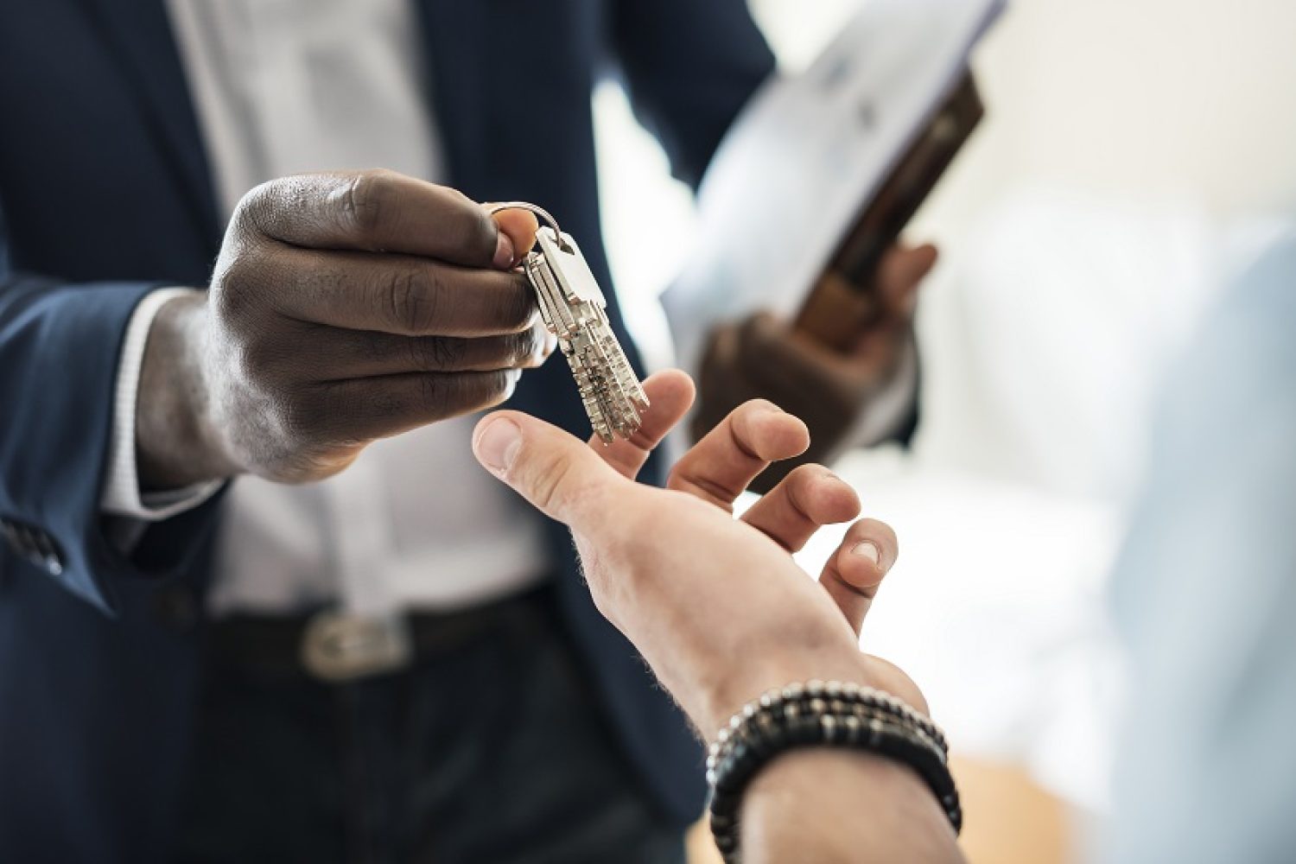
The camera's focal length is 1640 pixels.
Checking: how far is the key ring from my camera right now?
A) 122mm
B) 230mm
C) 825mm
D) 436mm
D
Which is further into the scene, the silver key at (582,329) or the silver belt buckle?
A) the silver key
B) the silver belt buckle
B
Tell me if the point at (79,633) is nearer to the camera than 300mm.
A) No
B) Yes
A
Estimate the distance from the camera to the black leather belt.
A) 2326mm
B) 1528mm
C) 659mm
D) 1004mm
C
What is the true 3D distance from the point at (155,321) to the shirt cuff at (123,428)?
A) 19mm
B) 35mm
B
